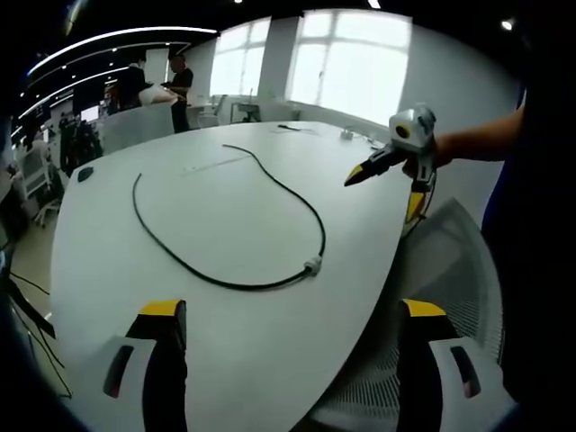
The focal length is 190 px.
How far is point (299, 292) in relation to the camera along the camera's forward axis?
264 millimetres

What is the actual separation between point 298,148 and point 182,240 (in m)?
0.743

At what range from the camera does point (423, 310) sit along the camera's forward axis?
0.077 metres

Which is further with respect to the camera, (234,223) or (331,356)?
(234,223)

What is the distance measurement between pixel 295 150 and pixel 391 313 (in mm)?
765

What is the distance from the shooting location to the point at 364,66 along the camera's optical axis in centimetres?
177.0

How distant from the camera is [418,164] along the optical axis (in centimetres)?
25.9

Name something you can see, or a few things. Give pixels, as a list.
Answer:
- cable (243, 287)

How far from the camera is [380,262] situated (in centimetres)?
34.0

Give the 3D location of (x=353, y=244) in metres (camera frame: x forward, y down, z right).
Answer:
(0.372, 0.052, 0.125)

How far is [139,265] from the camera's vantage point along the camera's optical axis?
23.3 cm

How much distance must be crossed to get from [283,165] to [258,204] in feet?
0.927

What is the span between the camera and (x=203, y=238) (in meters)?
0.317

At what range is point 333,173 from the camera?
680mm

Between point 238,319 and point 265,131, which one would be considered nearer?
point 238,319

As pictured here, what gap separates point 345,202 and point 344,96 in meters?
2.415

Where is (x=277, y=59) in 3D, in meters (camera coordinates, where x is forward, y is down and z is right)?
(2.422, -2.712, -0.238)

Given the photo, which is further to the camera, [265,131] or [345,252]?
[265,131]
